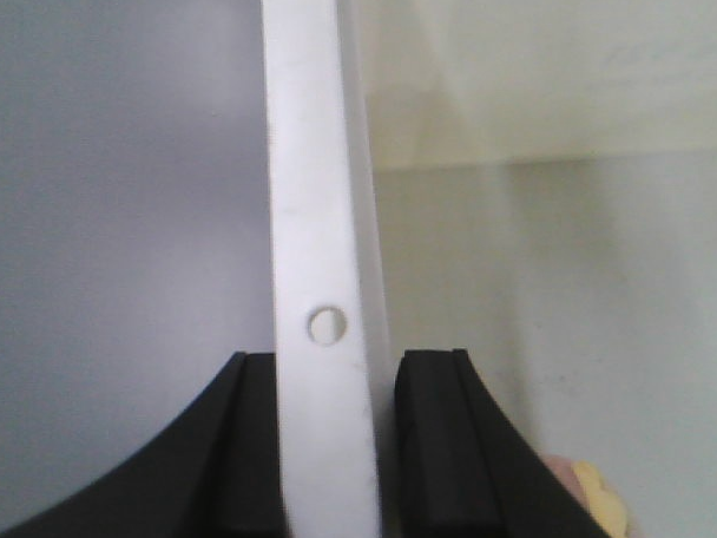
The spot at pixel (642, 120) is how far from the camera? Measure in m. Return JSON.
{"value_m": 0.315}
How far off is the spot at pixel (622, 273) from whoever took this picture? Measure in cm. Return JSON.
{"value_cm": 32.5}
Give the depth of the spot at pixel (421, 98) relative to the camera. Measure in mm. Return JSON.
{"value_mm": 280}
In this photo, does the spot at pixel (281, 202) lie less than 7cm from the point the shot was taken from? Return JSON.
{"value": false}
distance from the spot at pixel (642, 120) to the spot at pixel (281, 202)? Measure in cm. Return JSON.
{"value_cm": 27.2}
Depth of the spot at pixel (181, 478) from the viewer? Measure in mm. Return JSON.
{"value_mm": 75}
